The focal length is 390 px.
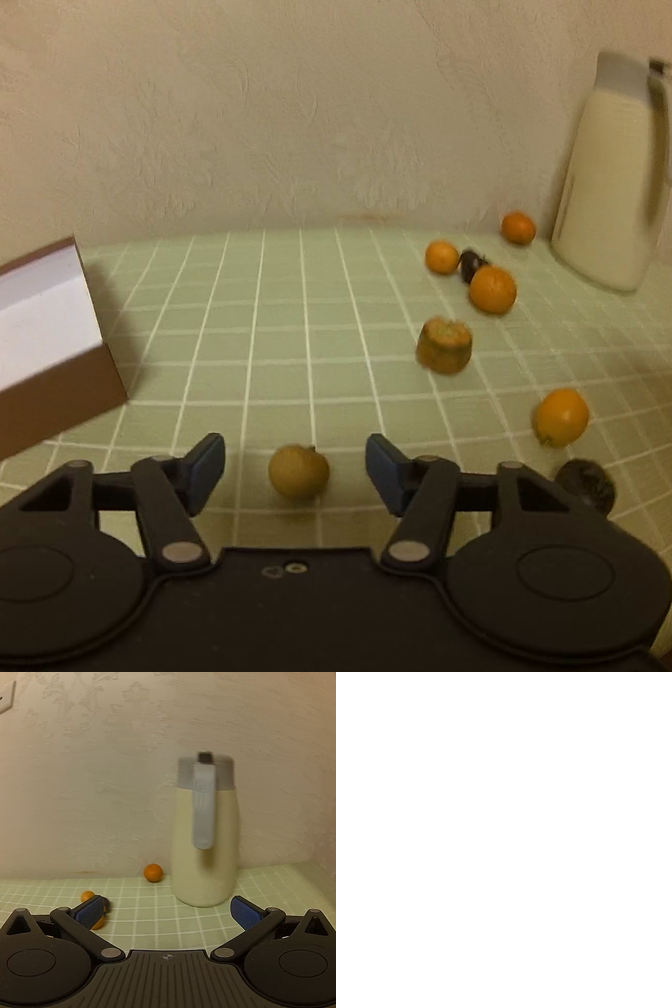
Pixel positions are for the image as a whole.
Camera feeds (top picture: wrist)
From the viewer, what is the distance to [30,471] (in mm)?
156

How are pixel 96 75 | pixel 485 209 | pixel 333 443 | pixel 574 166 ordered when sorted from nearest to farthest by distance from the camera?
pixel 333 443 → pixel 96 75 → pixel 574 166 → pixel 485 209

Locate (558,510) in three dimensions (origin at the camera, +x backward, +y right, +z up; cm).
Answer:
(-7.4, 5.4, -4.0)

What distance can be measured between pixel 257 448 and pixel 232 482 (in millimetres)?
23

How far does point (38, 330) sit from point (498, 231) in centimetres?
52.2

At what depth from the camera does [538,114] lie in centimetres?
36.5

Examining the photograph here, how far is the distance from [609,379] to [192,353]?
0.31 meters

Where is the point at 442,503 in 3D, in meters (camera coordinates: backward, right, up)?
(-0.078, 0.024, -0.036)

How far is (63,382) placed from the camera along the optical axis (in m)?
0.17

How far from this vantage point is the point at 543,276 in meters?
0.36

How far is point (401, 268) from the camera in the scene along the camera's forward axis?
34.9cm

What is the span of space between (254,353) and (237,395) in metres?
0.04

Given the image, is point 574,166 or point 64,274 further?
point 574,166

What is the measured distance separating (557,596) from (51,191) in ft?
1.74

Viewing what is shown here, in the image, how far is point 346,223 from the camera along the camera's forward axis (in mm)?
436

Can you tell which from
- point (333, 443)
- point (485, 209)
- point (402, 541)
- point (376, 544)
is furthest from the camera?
point (485, 209)

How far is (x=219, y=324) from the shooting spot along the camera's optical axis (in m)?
0.27

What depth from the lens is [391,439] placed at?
199mm

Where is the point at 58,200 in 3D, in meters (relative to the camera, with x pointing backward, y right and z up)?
(-0.357, -0.331, 0.171)

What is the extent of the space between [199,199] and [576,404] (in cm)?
40.5

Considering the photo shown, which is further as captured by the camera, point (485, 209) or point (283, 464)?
point (485, 209)

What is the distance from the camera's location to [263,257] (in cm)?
35.3
